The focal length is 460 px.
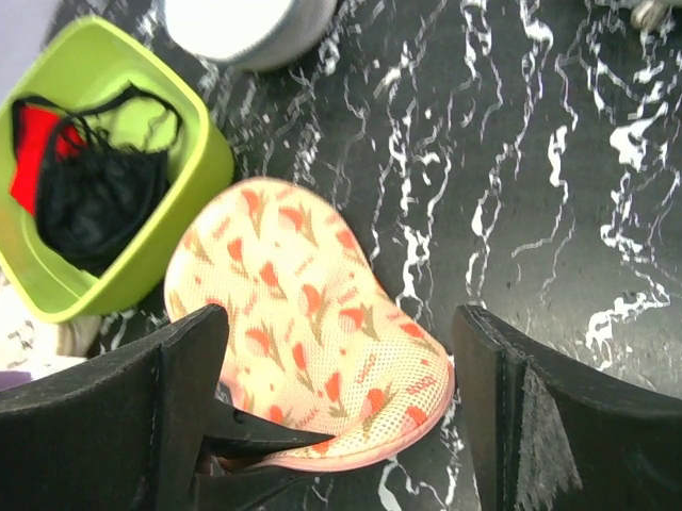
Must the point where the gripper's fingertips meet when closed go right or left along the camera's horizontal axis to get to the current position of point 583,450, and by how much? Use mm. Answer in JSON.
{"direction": "right", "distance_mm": 36}

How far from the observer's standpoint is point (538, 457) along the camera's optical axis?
0.081 m

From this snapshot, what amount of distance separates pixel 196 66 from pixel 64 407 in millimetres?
614

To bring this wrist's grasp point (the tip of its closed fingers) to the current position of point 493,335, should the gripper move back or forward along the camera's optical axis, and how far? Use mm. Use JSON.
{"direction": "back", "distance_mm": 40}

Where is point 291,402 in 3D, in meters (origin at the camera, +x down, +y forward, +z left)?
(0.115, 0.361, 0.038)

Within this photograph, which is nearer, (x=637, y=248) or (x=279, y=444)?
(x=279, y=444)

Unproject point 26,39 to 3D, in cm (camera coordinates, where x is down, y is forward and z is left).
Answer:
(-35.7, 78.7, 52.0)

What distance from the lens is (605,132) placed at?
35.9 centimetres

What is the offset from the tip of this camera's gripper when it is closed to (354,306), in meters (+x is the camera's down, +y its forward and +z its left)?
(0.021, 0.211, -0.012)

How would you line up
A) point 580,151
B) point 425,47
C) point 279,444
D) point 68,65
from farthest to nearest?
point 68,65 → point 425,47 → point 580,151 → point 279,444

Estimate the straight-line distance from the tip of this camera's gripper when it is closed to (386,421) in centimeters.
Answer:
14.7

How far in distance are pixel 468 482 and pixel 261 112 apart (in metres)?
0.425

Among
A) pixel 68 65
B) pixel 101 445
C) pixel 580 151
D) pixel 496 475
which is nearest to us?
pixel 101 445

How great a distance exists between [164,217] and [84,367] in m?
0.366

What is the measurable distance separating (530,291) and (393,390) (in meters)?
0.135

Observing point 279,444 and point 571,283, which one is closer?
point 279,444

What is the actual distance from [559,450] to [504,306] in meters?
0.298

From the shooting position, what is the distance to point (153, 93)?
1.959 ft

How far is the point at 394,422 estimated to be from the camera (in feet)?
0.881

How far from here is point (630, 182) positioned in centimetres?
34.1

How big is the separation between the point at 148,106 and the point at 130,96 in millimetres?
35

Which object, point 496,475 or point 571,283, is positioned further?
point 571,283

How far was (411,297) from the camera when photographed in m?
0.390

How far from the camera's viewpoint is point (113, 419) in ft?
0.263

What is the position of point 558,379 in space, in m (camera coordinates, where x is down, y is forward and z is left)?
(0.023, 0.082, -0.040)

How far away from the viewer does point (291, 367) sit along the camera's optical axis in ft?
1.218

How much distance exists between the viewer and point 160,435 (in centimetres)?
9.9
